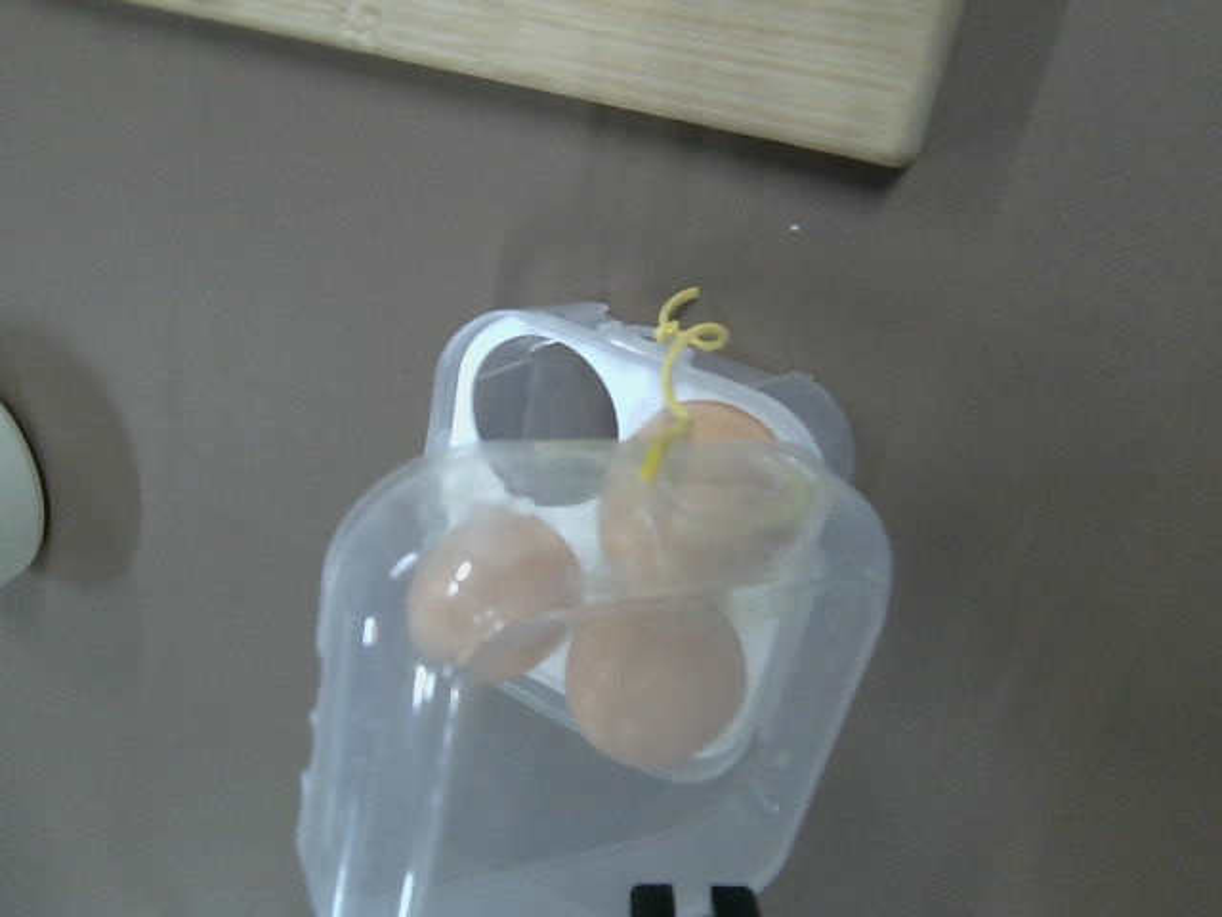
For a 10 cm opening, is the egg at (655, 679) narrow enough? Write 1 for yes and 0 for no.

1

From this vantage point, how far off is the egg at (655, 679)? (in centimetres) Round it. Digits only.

20

